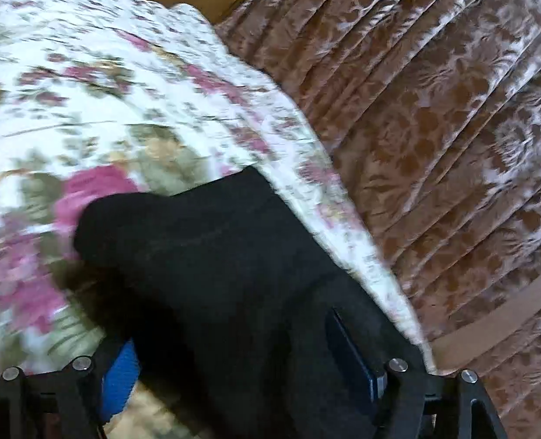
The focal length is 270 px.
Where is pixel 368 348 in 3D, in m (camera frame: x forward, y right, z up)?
(0.082, 0.036, -0.044)

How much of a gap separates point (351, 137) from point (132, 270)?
598 millimetres

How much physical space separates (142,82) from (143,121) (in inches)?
2.27

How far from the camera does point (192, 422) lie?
0.310 feet

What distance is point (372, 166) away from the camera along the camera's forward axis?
57.9 cm

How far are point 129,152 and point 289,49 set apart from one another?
564 millimetres

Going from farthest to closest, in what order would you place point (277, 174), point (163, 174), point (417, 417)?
point (277, 174), point (163, 174), point (417, 417)

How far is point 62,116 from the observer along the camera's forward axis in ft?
0.36

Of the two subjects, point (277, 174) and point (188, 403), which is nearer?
point (188, 403)

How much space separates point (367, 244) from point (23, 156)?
0.53 meters

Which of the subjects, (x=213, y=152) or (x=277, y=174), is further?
(x=277, y=174)

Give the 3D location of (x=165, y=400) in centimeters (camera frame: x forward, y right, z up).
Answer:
(9.2, -4.5, -8.0)

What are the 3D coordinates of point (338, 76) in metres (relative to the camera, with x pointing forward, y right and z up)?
(0.536, 0.162, 0.324)

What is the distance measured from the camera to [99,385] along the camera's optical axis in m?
0.06

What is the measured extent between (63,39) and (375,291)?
49.8 centimetres

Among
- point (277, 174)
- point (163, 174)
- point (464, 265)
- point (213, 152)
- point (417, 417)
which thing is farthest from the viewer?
point (464, 265)

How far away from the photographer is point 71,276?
87 mm

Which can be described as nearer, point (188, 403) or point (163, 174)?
point (188, 403)

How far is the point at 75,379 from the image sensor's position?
2.06 inches

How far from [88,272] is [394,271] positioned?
662 millimetres

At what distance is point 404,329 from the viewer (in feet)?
1.44

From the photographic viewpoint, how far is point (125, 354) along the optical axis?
74 mm

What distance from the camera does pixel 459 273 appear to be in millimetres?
523
